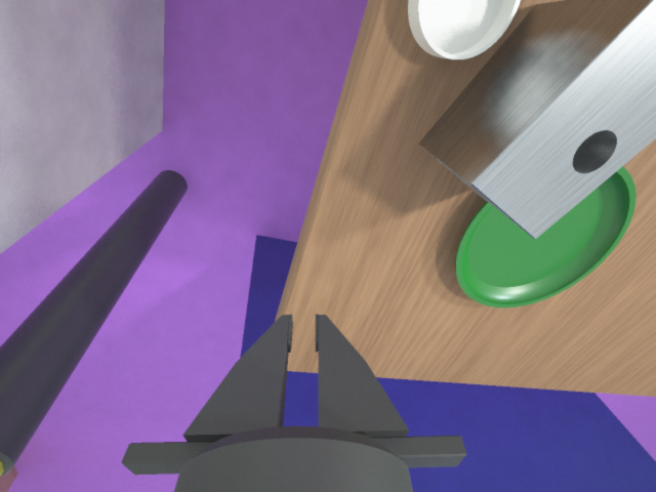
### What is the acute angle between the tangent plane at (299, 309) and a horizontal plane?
0°

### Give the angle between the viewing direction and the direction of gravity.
35°

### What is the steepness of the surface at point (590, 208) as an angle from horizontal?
0°

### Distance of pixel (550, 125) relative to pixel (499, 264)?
16.6cm

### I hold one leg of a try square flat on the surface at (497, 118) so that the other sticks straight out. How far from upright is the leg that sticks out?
90°

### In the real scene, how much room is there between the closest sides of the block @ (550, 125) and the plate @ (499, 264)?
0.7cm

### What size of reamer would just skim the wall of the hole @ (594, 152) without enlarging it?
2.1cm

